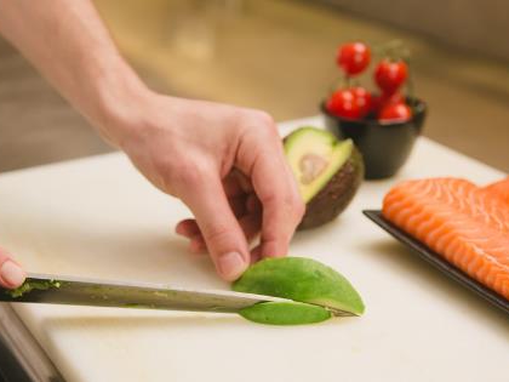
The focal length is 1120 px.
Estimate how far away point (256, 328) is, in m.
0.764
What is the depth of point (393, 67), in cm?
102.1
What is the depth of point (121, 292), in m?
0.735
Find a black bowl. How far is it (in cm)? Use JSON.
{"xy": [381, 138], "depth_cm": 99.0}
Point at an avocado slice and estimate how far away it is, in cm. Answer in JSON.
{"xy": [299, 288], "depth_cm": 76.8}
